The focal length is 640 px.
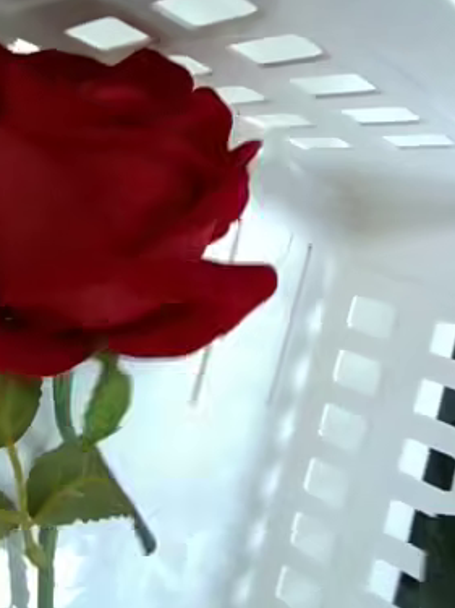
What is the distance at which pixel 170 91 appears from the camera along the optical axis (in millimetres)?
151

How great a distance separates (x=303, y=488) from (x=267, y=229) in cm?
12.3

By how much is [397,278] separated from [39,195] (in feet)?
0.664

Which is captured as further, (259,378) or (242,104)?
(259,378)

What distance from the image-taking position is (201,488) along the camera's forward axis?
0.285m

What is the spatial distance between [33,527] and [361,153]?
0.178 m

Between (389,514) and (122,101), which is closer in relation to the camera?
(122,101)

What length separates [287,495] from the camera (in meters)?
0.313

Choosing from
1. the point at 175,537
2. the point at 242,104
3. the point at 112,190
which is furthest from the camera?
the point at 175,537

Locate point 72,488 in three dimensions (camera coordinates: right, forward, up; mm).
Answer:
(-51, 213, -60)

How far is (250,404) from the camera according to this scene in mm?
297

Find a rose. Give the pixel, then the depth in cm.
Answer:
(73,211), 13.9 cm

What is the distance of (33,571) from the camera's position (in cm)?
22.9

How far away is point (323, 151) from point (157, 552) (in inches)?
6.94

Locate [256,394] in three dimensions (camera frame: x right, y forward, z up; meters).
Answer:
(0.013, 0.298, -0.040)

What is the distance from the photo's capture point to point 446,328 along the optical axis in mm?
287

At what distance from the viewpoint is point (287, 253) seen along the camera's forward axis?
0.292m

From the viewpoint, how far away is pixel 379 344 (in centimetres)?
30.1
